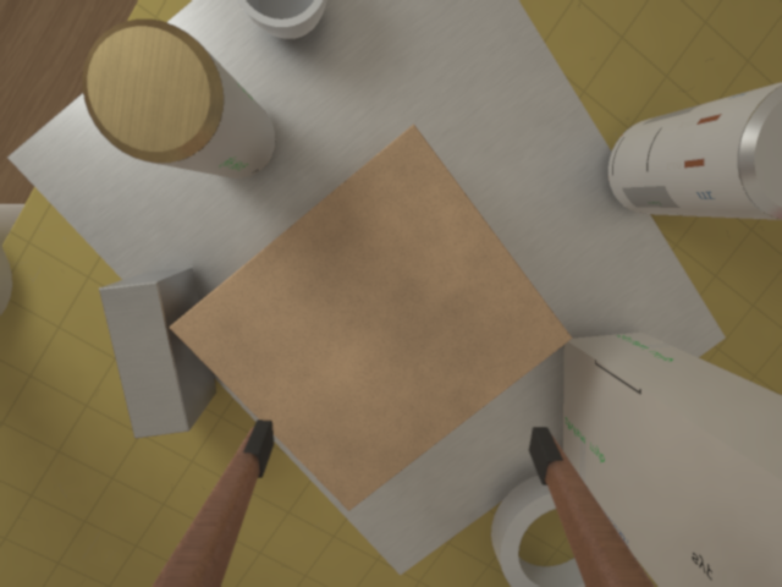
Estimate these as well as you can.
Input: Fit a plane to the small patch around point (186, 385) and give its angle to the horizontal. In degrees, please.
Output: Roughly 89°.
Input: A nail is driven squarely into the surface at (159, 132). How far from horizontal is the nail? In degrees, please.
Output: Roughly 90°.
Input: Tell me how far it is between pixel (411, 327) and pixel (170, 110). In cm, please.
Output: Roughly 15.9 cm.
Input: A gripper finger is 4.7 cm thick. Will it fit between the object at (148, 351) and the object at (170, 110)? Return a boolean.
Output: True
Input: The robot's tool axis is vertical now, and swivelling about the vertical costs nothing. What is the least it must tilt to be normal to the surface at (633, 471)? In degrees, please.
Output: Roughly 90°.
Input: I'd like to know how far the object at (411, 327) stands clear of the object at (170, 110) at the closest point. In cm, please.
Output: Roughly 4.3 cm.
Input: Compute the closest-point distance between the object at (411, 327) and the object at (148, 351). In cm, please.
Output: Roughly 0.7 cm.
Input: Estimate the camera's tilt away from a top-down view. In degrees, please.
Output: Roughly 12°.
